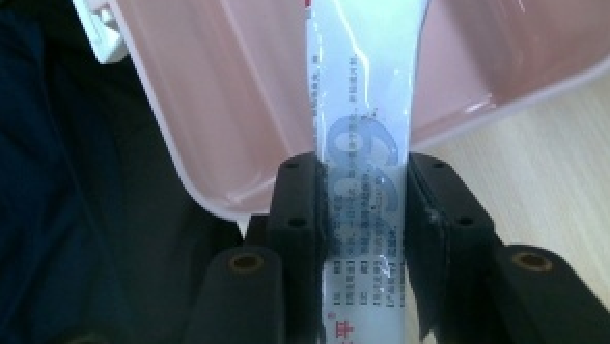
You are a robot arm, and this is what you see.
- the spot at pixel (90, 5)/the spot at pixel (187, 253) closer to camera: the spot at pixel (90, 5)
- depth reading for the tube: 3.7 inches
